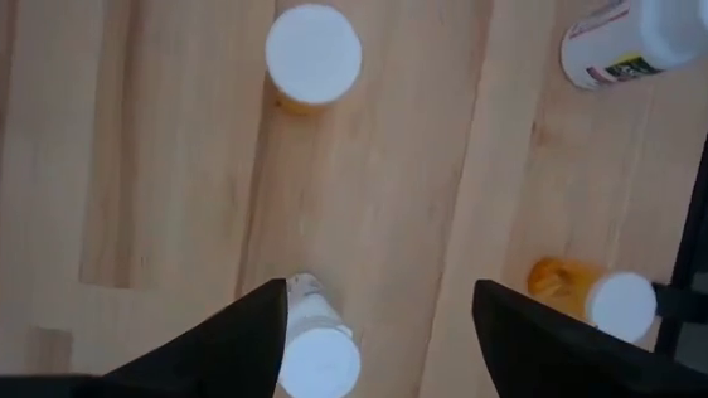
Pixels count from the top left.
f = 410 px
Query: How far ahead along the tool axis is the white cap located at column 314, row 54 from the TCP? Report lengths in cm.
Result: 10.5cm
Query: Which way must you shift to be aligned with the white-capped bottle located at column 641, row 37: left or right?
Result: right
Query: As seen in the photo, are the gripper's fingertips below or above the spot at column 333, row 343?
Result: above
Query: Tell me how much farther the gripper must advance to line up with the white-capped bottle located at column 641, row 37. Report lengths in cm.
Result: 14.8cm
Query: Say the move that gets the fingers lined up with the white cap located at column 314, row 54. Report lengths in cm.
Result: left: 2.6cm / up: 6.8cm
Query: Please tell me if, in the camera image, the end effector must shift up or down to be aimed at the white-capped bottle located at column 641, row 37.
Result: up
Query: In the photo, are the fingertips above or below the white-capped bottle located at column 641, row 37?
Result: below
